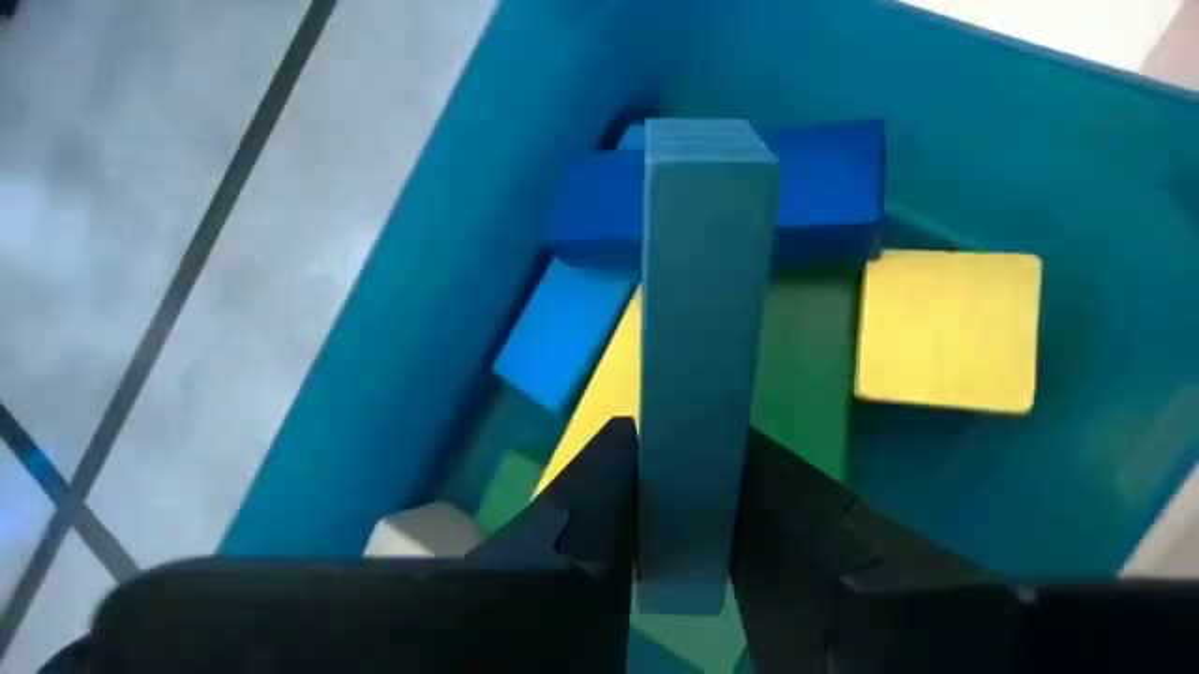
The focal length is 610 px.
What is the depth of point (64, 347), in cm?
29.9
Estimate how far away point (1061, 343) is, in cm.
12.4
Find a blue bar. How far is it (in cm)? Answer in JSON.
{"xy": [823, 178], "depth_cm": 11.1}
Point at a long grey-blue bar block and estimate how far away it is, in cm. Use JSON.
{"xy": [707, 281], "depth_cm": 6.4}
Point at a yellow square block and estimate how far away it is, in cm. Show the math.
Pixel: (950, 332)
Edges: (944, 408), (951, 251)
Apparent size = √((951 - 944)² + (408 - 251)²) = 157 px
Physical size ≈ 2.9 cm
Depth = focal length · physical size / apparent size = 610 · 2.9 / 157 = 11.3 cm
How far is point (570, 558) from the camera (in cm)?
6.0
